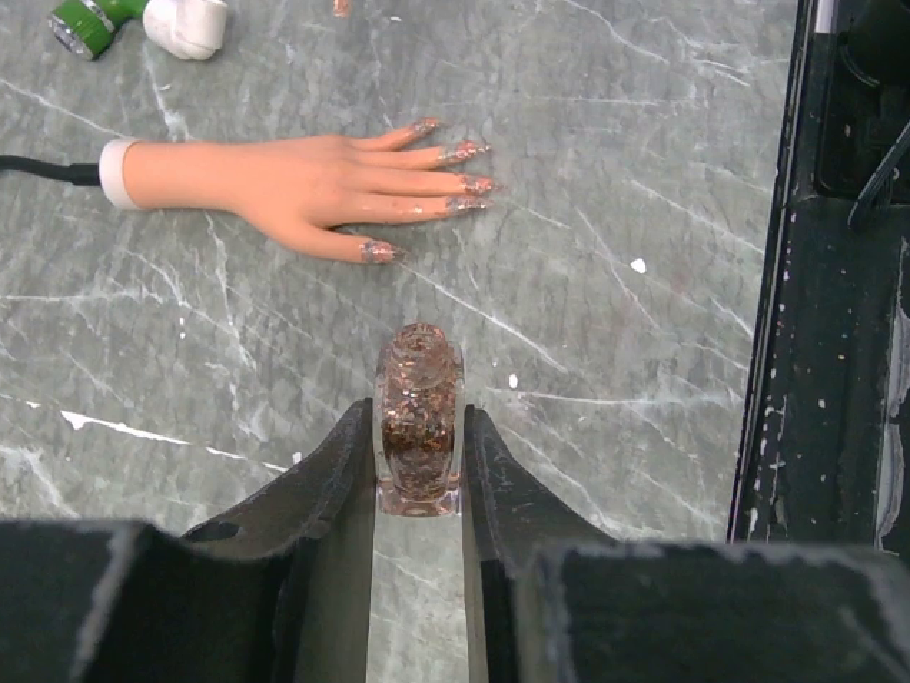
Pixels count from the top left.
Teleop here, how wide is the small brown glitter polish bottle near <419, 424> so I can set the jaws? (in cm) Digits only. 1.6
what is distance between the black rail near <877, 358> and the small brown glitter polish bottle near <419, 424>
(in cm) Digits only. 32.9
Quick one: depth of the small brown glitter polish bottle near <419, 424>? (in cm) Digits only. 13.1
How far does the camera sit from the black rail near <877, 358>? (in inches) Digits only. 13.7
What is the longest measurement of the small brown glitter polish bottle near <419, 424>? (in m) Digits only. 0.045
